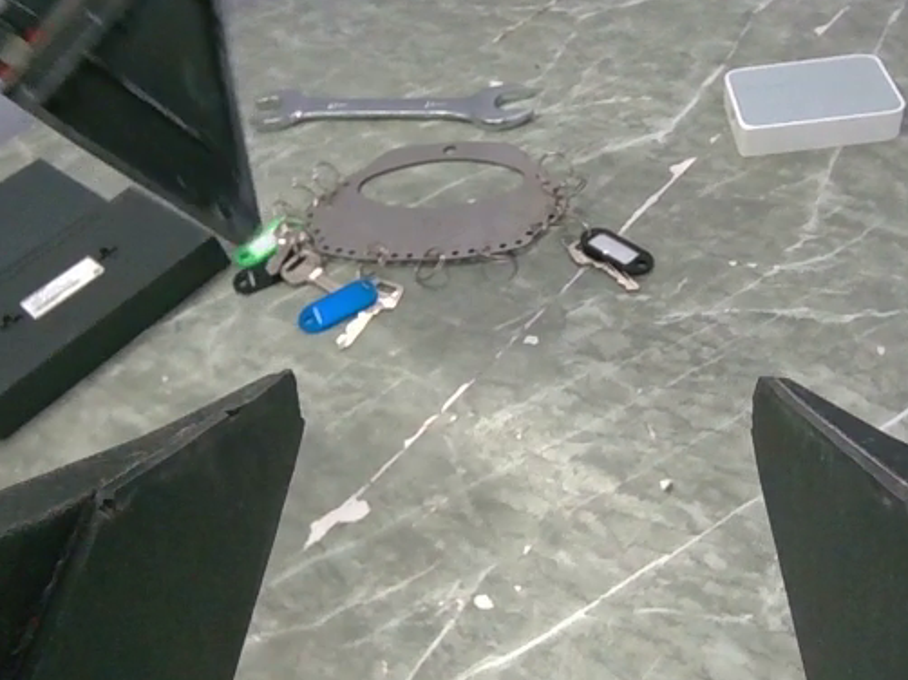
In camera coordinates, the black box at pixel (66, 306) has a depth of 0.45 m.
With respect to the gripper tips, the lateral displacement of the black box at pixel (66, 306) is 0.28 m left.
